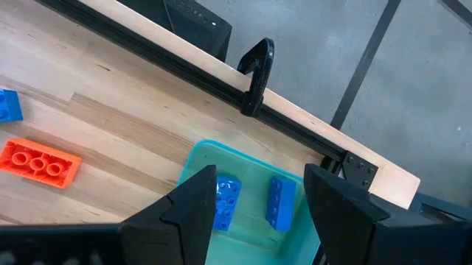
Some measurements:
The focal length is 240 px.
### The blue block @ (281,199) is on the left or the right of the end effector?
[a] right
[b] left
[a] right

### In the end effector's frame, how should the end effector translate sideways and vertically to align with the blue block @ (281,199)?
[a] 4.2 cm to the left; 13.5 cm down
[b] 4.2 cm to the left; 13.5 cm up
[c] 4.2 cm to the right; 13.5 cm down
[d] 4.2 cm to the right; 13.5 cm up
[c] 4.2 cm to the right; 13.5 cm down

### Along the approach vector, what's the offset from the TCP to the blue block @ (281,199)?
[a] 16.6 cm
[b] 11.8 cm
[a] 16.6 cm

